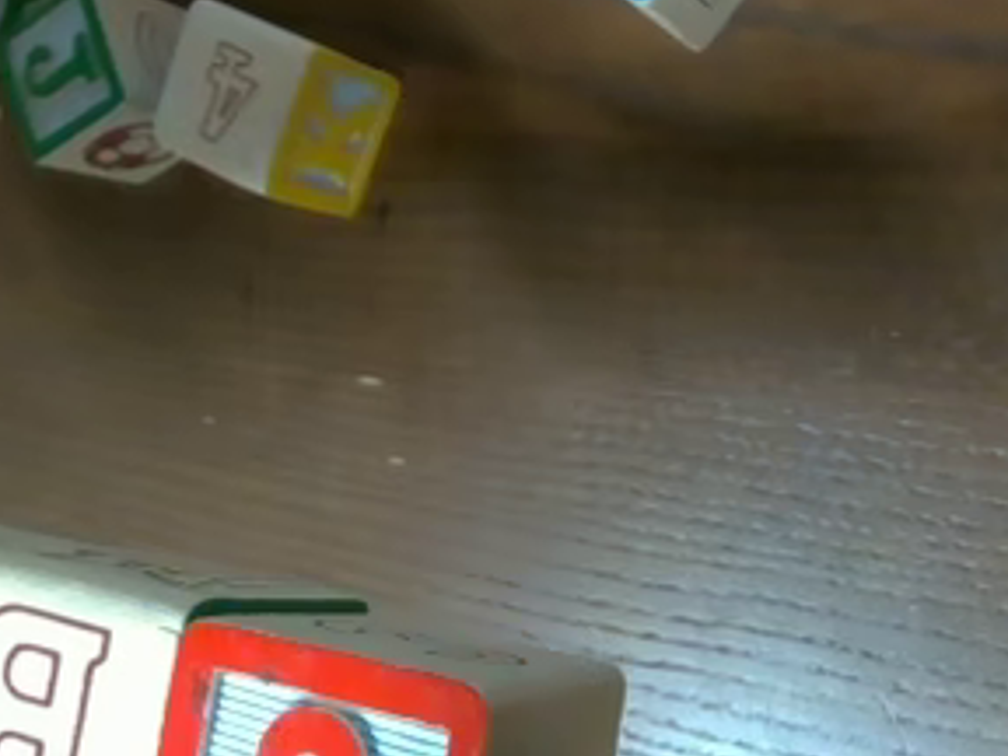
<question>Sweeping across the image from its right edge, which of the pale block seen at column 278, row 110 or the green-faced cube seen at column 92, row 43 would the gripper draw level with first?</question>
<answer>the pale block</answer>
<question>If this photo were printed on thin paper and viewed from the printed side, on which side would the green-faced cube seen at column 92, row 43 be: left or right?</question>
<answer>left</answer>
